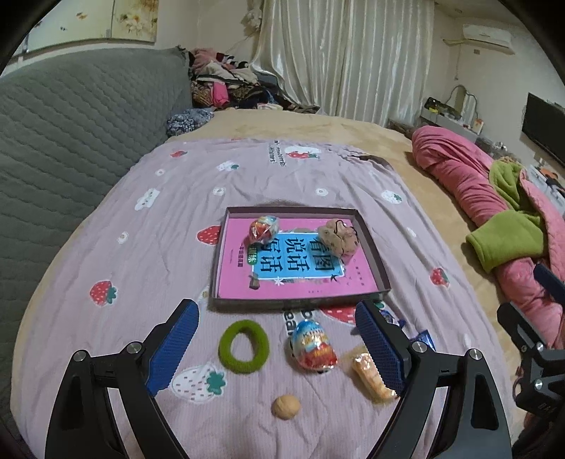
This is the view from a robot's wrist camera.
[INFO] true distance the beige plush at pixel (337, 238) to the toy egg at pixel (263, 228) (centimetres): 14.4
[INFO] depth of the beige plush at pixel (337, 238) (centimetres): 41.1
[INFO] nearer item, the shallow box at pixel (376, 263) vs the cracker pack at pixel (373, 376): cracker pack
